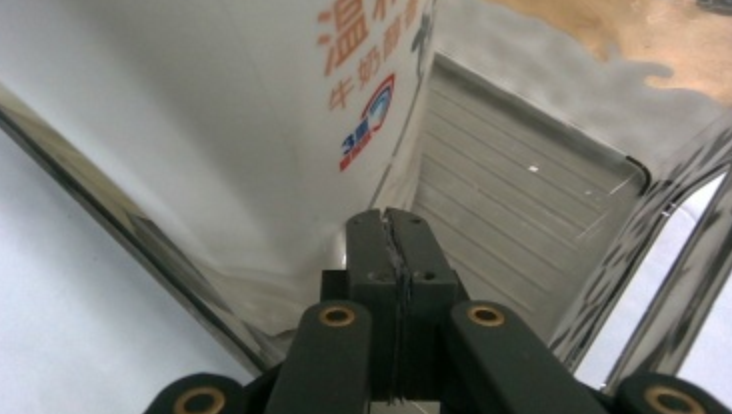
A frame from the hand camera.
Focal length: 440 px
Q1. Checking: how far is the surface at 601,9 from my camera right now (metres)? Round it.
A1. That's 0.15m.

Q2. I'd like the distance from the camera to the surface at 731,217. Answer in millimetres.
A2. Its depth is about 94mm.

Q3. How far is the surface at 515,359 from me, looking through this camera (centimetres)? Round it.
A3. Close to 6cm.

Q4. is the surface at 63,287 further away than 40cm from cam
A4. no

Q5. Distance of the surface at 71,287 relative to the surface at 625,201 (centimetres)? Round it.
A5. Best guess: 22cm.

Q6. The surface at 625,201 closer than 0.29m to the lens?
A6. yes

